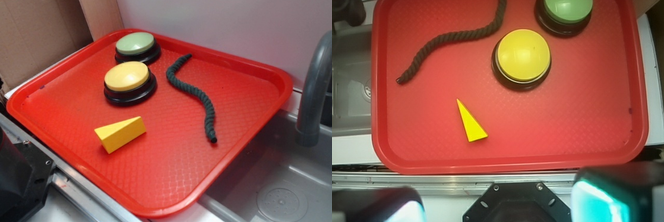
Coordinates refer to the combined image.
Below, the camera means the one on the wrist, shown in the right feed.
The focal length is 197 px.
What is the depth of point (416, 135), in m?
0.303
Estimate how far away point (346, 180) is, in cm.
30.5
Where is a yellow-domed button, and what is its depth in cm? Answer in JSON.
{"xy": [522, 57], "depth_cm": 27.7}
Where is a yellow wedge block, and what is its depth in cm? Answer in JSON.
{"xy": [471, 123], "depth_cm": 29.6}
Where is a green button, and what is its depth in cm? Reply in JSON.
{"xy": [568, 4], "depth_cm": 28.2}
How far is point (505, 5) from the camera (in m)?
0.311
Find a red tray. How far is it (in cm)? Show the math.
Position in the image: (569, 137)
Edge pixels: (372, 78), (644, 78)
Size in pixels = 644 − 372 = 272 px
Physical size ≈ 43.5 cm
Distance from the camera = focal length × physical size / size in pixels = 197 × 43.5 / 272 = 31.5 cm
